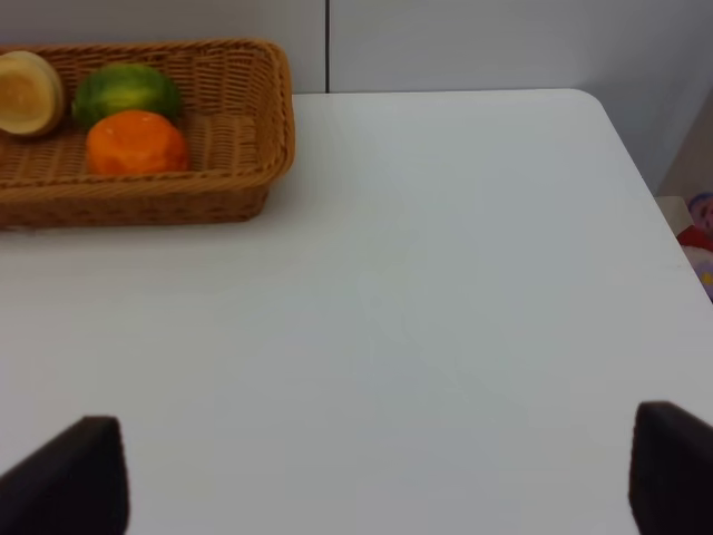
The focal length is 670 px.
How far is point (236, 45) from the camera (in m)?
0.59
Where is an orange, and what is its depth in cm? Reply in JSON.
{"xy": [132, 142], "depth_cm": 50.2}
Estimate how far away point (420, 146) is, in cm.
62.3
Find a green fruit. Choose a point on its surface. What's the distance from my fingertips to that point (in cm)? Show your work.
Where the fingertips would meet: pixel (381, 444), depth ≈ 12.0 cm
Green fruit: pixel (123, 86), depth ≈ 54.4 cm
Forward = object depth - fingertip depth = 54.4 - 12.0 = 42.4 cm
Right of the fingertips ≈ -19.1 cm
Down from the fingertips ≈ -18.0 cm
Straight-line distance = sqrt(forward^2 + right^2 + down^2) = sqrt(42.4^2 + (-19.1)^2 + (-18.0)^2) = 49.9 cm
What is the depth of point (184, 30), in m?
0.62
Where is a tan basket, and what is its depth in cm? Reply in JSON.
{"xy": [236, 123], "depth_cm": 61.9}
